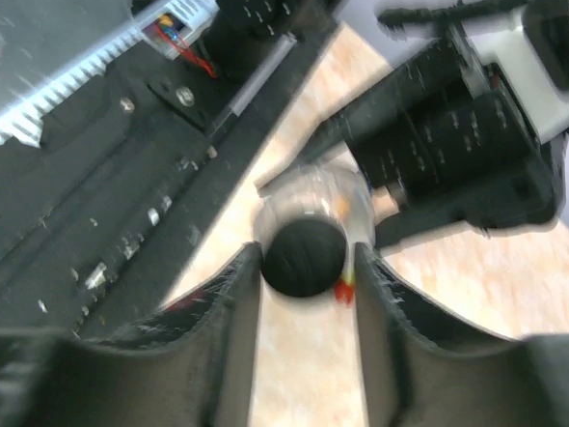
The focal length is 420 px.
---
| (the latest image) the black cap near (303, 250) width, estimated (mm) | 25 |
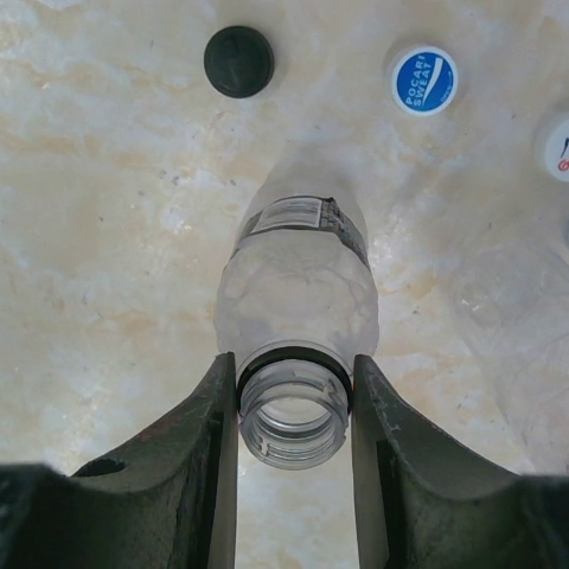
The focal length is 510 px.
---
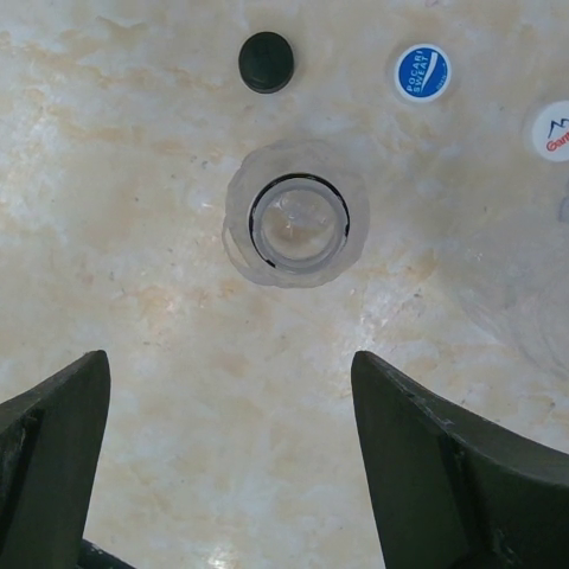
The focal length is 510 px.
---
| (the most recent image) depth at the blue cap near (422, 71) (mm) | 261 |
